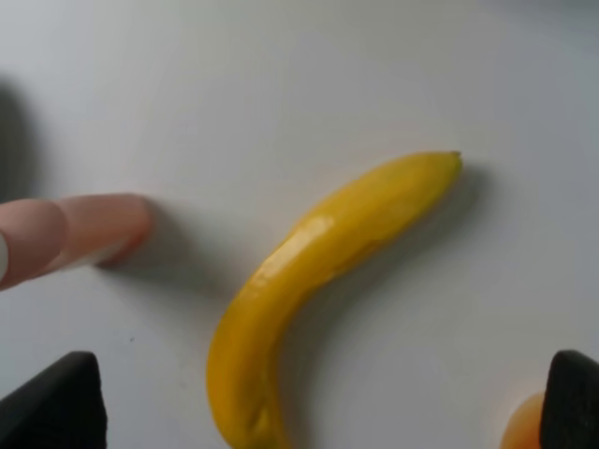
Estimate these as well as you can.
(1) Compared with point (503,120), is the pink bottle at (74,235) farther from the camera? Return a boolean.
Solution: False
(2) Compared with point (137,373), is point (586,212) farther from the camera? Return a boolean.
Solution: False
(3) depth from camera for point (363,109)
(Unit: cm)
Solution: 28.8 centimetres
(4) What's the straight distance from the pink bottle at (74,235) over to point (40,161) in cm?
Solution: 10.3 centimetres
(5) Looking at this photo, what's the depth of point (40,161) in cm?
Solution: 32.2 centimetres
